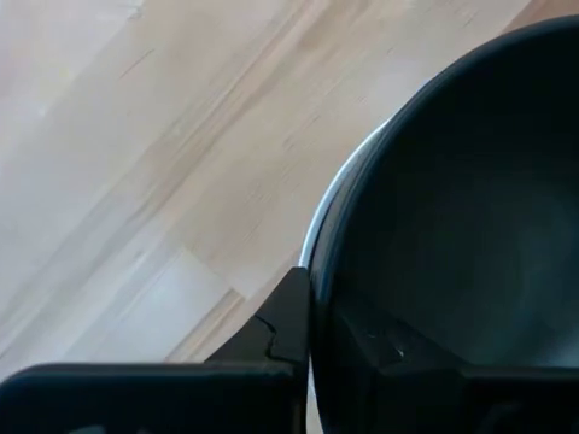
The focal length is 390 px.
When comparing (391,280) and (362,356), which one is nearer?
(362,356)

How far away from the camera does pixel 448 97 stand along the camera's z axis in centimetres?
10.9

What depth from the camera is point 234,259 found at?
7.88 inches

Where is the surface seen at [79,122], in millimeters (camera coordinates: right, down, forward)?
(-102, -46, 187)

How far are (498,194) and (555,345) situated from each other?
0.190 feet

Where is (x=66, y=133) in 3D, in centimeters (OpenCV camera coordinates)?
(-10.8, -4.1, 18.7)

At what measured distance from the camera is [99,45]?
0.184m

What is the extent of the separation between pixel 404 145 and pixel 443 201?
0.026m

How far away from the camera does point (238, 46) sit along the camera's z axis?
189mm

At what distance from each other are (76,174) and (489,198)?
0.593 ft

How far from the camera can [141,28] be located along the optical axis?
185 millimetres

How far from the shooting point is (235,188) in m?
0.196

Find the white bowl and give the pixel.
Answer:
(331, 198)

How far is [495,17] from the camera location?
198 mm

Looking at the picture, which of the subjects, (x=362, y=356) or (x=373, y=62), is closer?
(x=362, y=356)

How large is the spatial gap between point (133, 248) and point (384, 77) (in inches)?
6.02

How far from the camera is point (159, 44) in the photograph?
186mm

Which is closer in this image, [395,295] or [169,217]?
[395,295]
